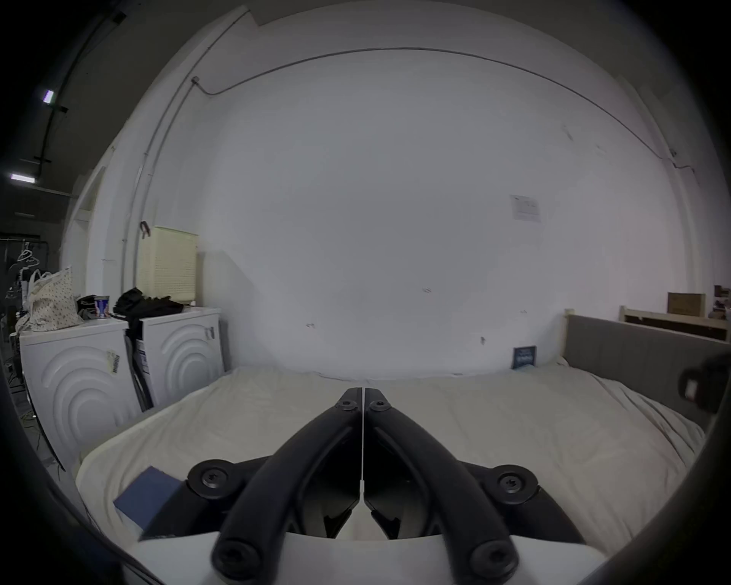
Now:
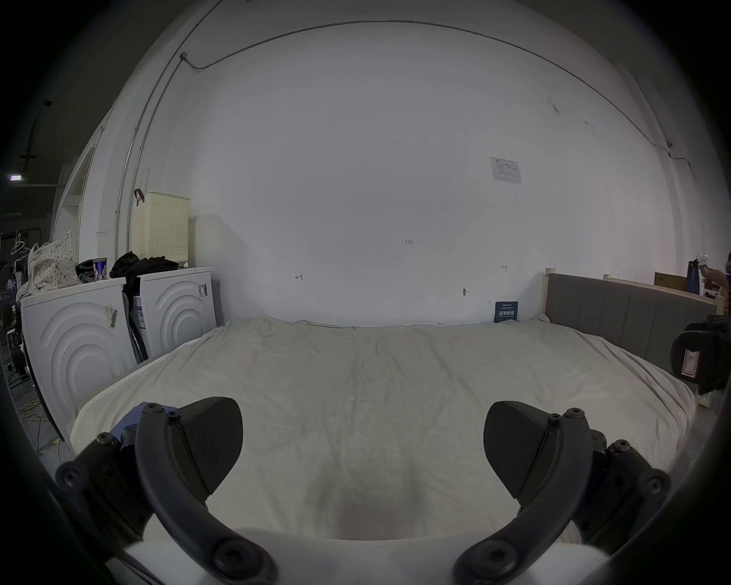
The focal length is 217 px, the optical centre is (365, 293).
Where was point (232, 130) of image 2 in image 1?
[241, 163]
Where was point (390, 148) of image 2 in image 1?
[405, 189]
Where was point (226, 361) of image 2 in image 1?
[234, 421]
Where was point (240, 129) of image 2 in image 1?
[249, 163]
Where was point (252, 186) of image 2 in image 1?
[262, 226]
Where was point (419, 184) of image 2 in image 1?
[436, 228]
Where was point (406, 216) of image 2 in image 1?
[422, 262]
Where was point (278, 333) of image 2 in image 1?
[288, 388]
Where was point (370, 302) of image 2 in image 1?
[384, 353]
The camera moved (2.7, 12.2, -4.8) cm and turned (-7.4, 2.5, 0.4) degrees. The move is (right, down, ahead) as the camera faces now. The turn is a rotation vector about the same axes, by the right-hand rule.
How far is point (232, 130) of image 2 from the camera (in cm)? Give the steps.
Same point in image 1: (241, 163)
Lens distortion: too large to triangulate
Depth ≈ 110.2 cm
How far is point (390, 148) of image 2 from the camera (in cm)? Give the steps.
Same point in image 1: (405, 189)
Lens distortion: too large to triangulate
Depth ≈ 109.3 cm
